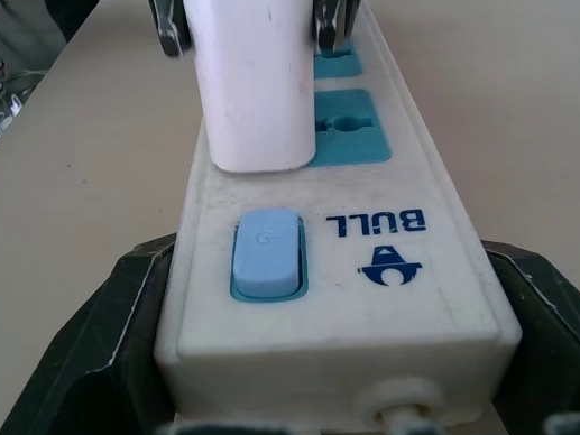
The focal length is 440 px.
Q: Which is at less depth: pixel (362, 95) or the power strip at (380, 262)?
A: The power strip at (380, 262)
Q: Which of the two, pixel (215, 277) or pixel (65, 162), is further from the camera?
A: Pixel (65, 162)
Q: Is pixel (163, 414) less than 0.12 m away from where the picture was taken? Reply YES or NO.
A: YES
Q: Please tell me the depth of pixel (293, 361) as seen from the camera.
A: 0.066 m
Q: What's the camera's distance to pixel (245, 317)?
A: 0.068 m
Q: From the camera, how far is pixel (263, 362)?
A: 0.066 m
